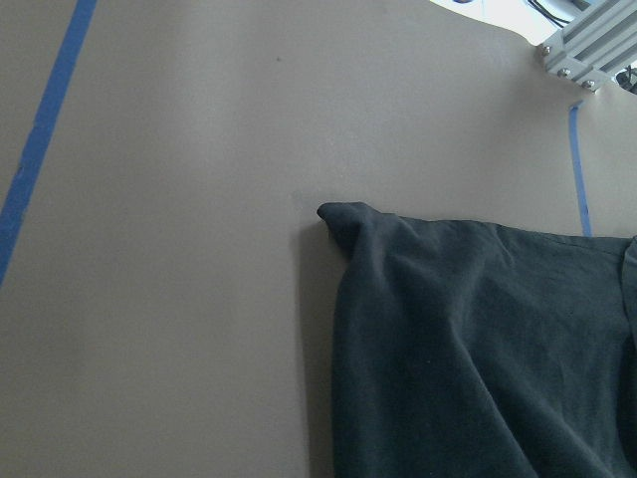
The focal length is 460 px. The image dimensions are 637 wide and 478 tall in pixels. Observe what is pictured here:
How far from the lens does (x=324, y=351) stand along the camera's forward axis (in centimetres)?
26.7

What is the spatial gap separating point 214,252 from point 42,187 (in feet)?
0.30

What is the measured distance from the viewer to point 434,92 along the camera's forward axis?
14.49 inches

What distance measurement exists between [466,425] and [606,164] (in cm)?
30.5

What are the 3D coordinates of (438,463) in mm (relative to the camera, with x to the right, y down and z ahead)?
(66, 122, 254)

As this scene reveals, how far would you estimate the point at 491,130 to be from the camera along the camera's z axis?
14.95 inches

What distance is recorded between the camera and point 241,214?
0.27 m

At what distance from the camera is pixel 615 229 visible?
1.327 ft

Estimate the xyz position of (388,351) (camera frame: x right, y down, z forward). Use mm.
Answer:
(40, 63, 267)

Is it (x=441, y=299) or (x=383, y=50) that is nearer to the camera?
(x=441, y=299)

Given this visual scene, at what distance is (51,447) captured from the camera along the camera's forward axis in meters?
0.20

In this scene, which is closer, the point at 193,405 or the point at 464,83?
the point at 193,405

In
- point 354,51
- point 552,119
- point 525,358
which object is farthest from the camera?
point 552,119

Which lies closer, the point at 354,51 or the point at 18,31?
the point at 18,31

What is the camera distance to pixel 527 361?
0.31 meters

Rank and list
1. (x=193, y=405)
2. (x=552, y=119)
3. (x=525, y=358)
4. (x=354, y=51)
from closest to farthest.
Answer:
1. (x=193, y=405)
2. (x=525, y=358)
3. (x=354, y=51)
4. (x=552, y=119)

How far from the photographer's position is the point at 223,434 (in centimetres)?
23.1

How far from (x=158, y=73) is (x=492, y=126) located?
0.26 m

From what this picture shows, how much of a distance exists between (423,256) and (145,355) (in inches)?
6.75

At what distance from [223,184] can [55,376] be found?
130 millimetres

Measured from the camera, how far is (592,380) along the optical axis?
334 millimetres

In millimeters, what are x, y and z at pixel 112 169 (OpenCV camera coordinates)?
(-111, -39, 250)

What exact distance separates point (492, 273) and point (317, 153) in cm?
14.7
